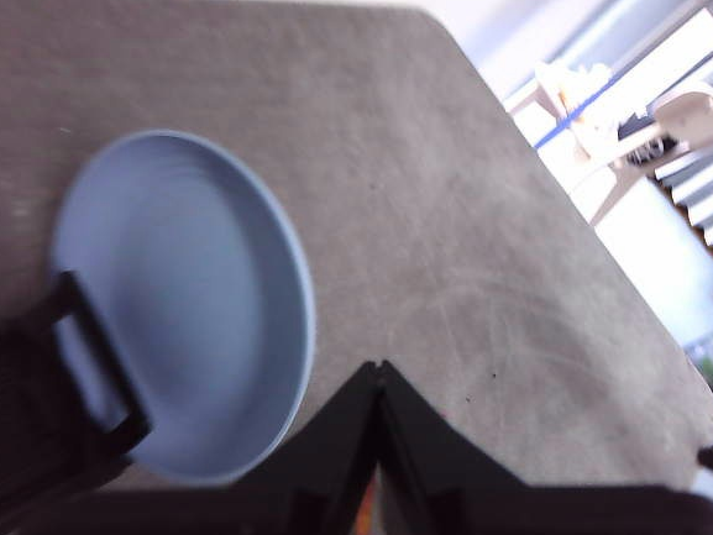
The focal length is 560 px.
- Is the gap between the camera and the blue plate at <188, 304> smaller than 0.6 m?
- yes
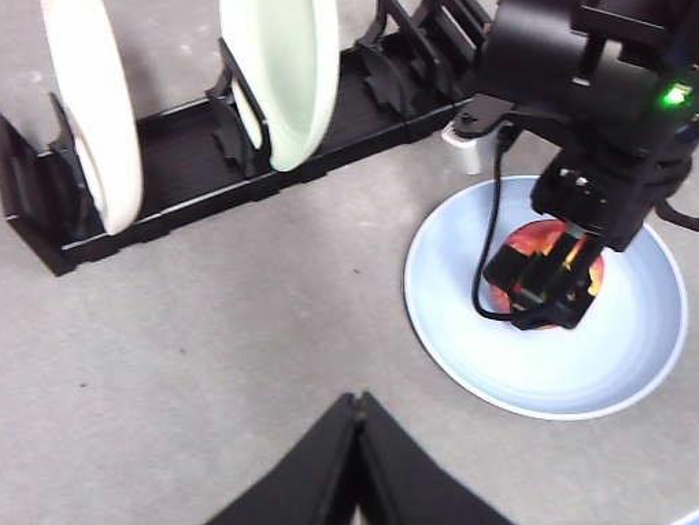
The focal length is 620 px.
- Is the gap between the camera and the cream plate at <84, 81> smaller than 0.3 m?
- no
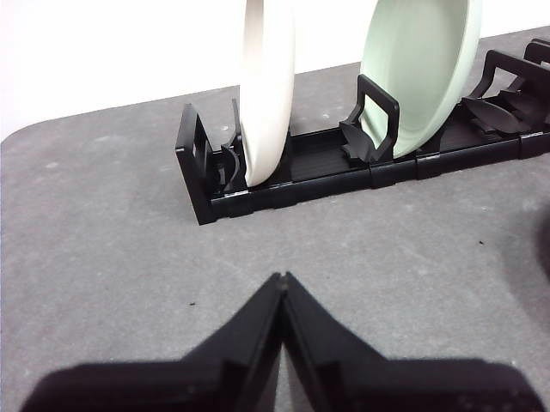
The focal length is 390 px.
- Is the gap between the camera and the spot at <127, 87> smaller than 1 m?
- yes
